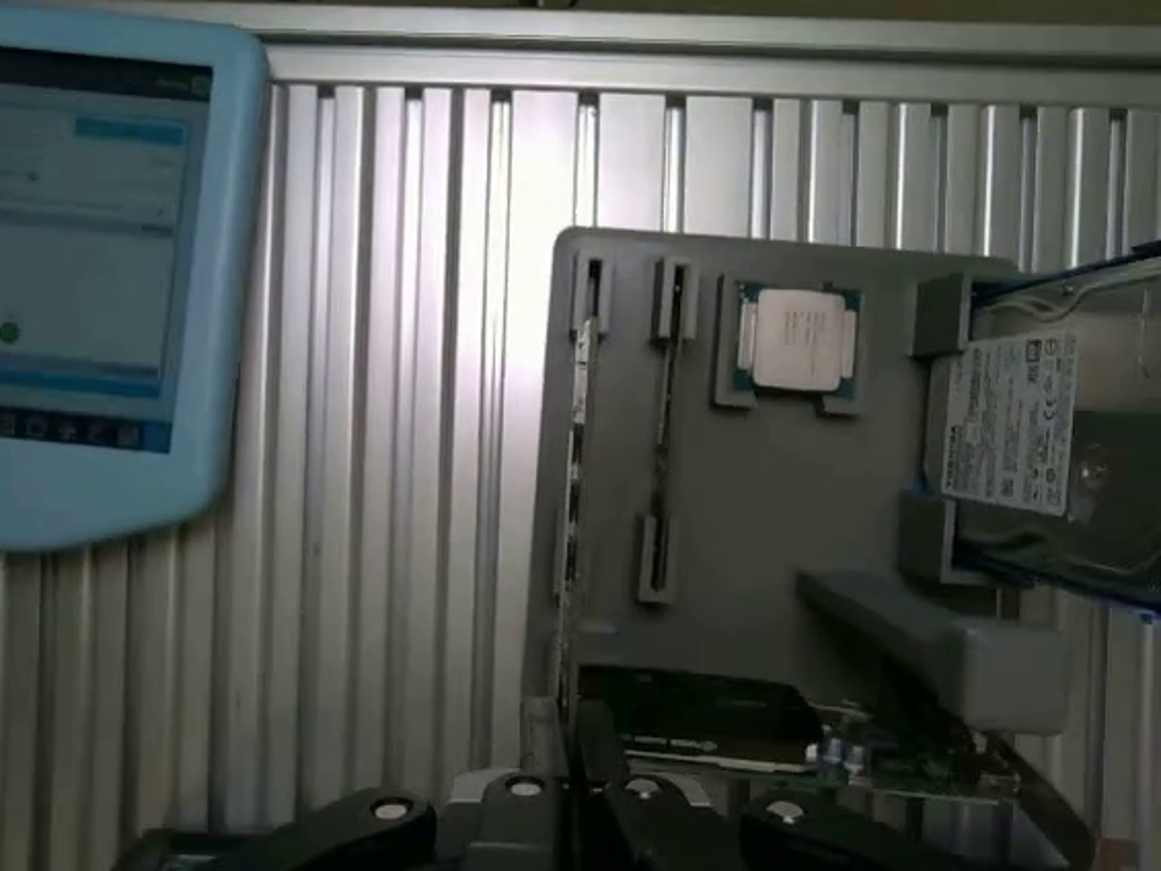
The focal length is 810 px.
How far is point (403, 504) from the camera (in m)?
0.37
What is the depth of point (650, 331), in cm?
35.9
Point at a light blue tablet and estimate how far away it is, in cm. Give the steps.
Position in the image: (54, 163)
Edges: (11, 550), (59, 8)
Size in the image = √((59 − 11)² + (550 − 8)²) = 544 px
True size ≈ 22.9 cm
Depth = focal length × true size / size in the image = 810 × 22.9 / 544 = 34.1 cm
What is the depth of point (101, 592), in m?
0.37
